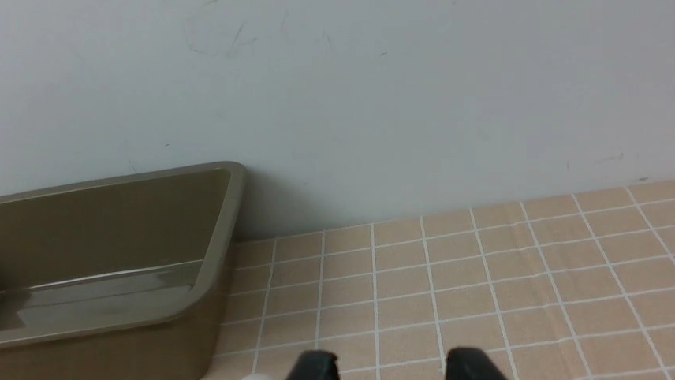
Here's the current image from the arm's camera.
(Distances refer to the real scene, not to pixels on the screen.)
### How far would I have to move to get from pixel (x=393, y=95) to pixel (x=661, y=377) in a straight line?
31.9 cm

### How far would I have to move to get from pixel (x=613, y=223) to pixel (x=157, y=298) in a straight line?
41.6 cm

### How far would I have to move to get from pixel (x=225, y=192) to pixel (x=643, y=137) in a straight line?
38.1 cm

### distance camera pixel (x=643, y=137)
64.8 cm

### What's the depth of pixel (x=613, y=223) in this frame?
62.4 cm

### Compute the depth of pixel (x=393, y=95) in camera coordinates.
64.1 cm

